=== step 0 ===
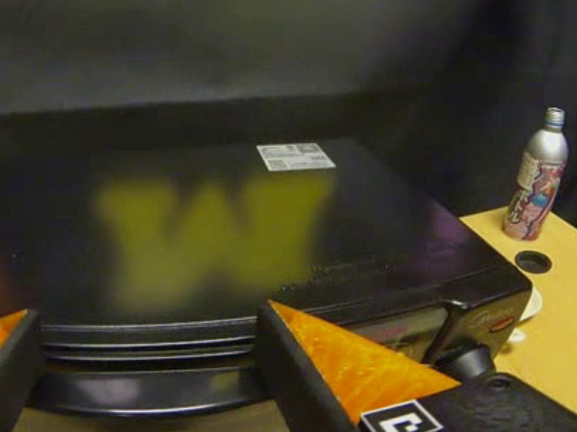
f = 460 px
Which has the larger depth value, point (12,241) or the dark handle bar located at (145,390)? Point (12,241).
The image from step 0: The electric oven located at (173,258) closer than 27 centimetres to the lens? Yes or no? Yes.
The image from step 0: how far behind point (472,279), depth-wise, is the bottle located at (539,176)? 29.9 centimetres.
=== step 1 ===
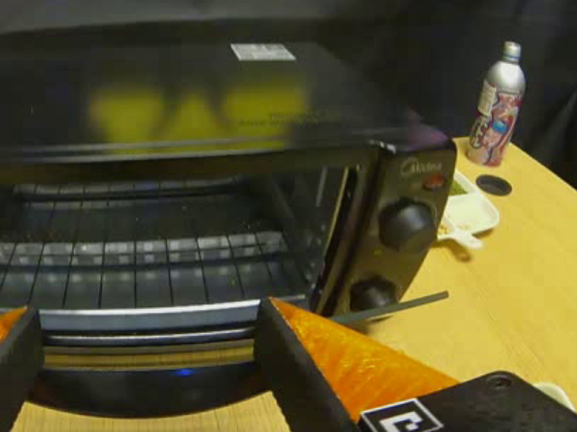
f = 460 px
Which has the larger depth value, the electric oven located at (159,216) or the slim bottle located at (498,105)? The slim bottle.
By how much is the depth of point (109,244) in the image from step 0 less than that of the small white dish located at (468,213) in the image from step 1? 27.4 centimetres.
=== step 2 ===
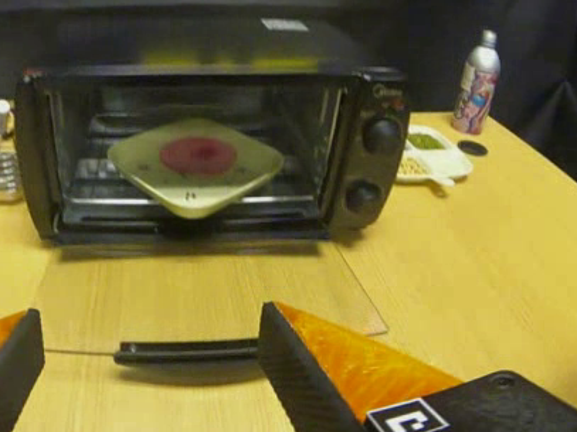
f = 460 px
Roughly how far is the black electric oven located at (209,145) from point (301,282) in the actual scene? 17.3 centimetres.
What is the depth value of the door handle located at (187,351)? 29.5 centimetres.
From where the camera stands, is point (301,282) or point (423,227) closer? Point (301,282).
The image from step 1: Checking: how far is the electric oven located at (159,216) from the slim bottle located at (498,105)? 44.1 centimetres.
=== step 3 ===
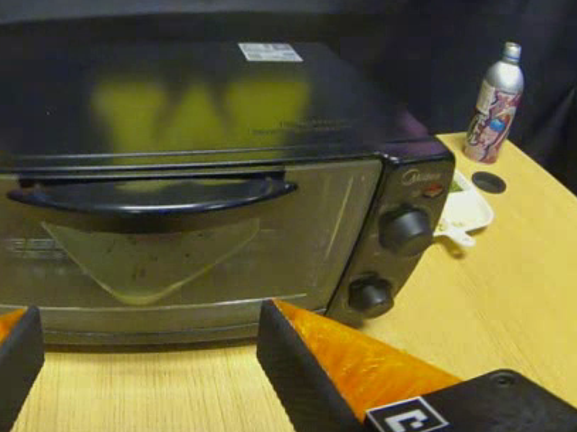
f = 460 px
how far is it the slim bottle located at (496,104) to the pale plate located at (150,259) 49.3 centimetres.
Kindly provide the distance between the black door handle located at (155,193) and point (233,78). 13.2 centimetres.
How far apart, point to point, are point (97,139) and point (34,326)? 11.2 centimetres.
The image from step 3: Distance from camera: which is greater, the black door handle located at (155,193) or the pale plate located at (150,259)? The pale plate.
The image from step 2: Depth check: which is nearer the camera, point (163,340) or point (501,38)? Point (163,340).
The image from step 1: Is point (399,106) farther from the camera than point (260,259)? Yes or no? No.
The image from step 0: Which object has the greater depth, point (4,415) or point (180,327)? Point (180,327).
